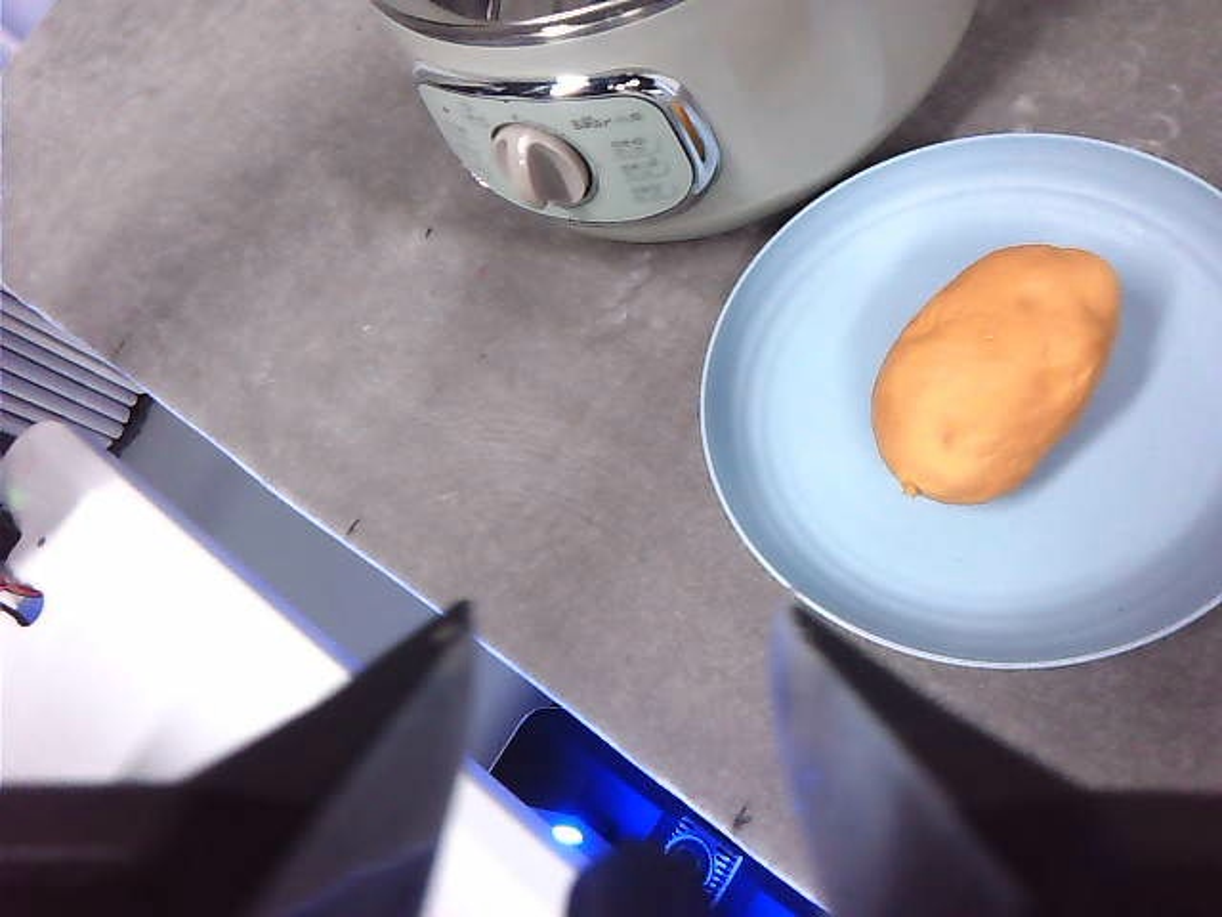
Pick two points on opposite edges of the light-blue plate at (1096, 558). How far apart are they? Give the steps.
Physical size: about 19.8 cm
Opposite edges: (961, 140), (961, 661)
Size in the image = 661 - 140 = 521 px
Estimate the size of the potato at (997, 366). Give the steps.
Physical size: about 9.3 cm
Opposite edges: (899, 481), (1093, 255)
Size in the image = sqrt((1093 - 899)^2 + (481 - 255)^2) = 298 px
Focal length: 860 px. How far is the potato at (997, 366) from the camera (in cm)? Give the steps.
Distance from the camera = focal length * physical size / size in the image = 860 * 9.3 / 298 = 26.8 cm
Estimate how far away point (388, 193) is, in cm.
47.4
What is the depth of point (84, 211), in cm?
56.9
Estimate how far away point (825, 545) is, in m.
0.319
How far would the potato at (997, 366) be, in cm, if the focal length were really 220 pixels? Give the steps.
Distance from the camera = focal length * physical size / size in the image = 220 * 9.3 / 298 = 6.9 cm
